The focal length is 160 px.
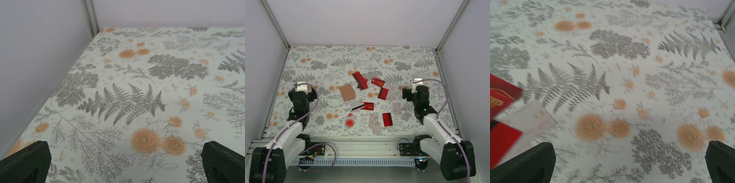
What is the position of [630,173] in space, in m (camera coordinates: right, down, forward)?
(0.022, 0.101, 0.200)

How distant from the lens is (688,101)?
0.268 m

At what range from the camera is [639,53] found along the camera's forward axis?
12.93 inches

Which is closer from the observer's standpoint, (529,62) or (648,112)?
(648,112)

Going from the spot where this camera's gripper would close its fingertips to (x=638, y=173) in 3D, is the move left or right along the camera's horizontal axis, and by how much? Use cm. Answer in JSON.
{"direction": "right", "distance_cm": 2.0}

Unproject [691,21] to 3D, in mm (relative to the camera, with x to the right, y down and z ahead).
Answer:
(212, -189, 419)

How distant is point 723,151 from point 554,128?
0.203m

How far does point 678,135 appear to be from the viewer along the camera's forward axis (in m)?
0.231

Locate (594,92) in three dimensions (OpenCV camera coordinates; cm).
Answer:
(-2.8, 0.1, 26.6)

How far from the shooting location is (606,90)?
270 mm

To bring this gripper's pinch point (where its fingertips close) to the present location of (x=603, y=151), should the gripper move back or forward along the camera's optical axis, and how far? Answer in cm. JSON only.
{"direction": "forward", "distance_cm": 11.8}

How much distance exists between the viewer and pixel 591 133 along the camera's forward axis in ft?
0.743

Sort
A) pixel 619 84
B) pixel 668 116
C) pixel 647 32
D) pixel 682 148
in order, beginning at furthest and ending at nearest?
pixel 647 32 > pixel 619 84 > pixel 668 116 > pixel 682 148

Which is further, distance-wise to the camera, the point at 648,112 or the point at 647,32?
the point at 647,32

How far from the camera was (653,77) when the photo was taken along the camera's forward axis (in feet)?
0.963

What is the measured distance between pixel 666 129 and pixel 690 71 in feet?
0.463

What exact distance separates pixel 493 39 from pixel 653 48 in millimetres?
304

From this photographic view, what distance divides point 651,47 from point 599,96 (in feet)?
0.535

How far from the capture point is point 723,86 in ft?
0.965

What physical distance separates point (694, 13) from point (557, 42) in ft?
1.239

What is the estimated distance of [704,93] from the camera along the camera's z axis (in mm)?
280

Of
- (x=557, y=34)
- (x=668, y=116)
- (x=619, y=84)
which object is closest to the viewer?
(x=668, y=116)

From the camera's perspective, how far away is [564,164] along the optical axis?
0.202 m

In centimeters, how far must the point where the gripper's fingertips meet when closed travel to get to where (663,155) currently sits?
14.2

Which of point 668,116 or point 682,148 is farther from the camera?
point 668,116

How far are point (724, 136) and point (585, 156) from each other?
8.10 inches

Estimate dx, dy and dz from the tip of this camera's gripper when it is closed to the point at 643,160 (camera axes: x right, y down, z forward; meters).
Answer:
(0.029, 0.054, 0.115)
